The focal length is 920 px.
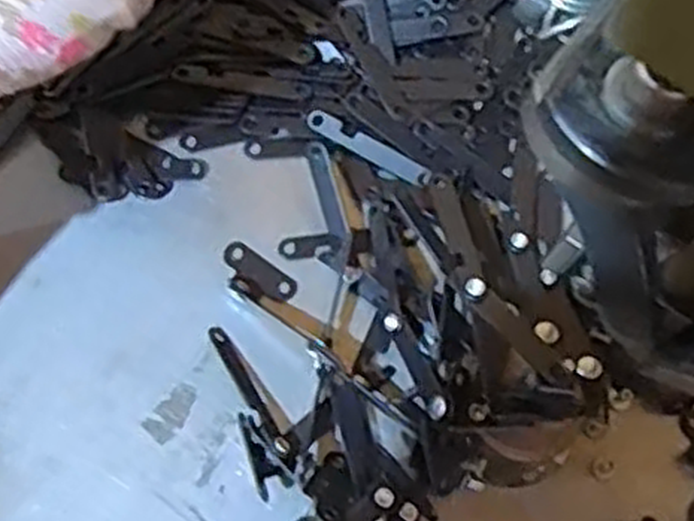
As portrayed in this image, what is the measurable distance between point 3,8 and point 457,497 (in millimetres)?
205

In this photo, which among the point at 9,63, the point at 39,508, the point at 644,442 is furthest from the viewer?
the point at 644,442

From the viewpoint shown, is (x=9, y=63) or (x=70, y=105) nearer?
(x=9, y=63)

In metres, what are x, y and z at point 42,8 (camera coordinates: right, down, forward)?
(-0.079, -0.065, 0.233)

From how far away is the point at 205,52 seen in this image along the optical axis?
0.344 m

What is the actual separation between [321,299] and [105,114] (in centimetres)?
10.6

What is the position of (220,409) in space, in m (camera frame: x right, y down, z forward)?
(-0.043, 0.051, 0.310)

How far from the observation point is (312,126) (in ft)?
1.125

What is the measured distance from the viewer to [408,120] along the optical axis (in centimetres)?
35.0

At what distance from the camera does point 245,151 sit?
34.5 centimetres

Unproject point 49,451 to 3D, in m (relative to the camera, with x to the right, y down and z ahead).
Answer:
(-0.097, 0.063, 0.297)

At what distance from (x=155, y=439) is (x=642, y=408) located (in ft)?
0.554

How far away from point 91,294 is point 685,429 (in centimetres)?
21.3

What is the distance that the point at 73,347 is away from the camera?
310mm

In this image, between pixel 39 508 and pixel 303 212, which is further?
pixel 303 212

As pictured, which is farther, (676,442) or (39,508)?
(676,442)

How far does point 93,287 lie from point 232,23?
0.373ft

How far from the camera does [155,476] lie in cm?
30.0

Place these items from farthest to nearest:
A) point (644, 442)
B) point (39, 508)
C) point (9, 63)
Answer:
1. point (644, 442)
2. point (39, 508)
3. point (9, 63)

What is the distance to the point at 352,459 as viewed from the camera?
0.986 ft

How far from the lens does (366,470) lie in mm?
300

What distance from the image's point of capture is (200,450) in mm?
304
